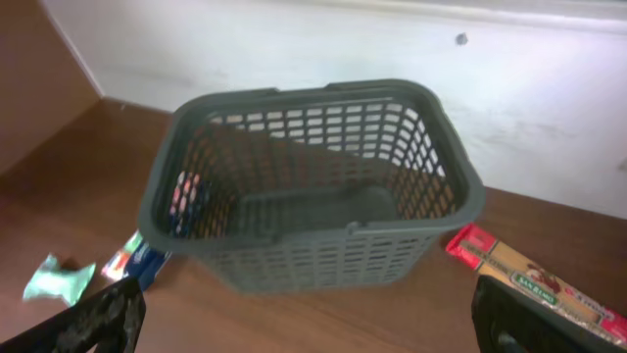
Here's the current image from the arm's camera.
[INFO] greater camera distance (point column 546, row 324, point column 277, row 277): point column 277, row 277
[INFO] depth of point column 264, row 273: 18.9 inches
[INFO] distance from camera to point column 404, row 210: 24.9 inches
[INFO] estimated 3D distance, point column 277, row 277 to point column 404, row 210: 11.3 inches
[INFO] range offset point column 322, row 154 behind point column 519, row 20: 7.0 inches
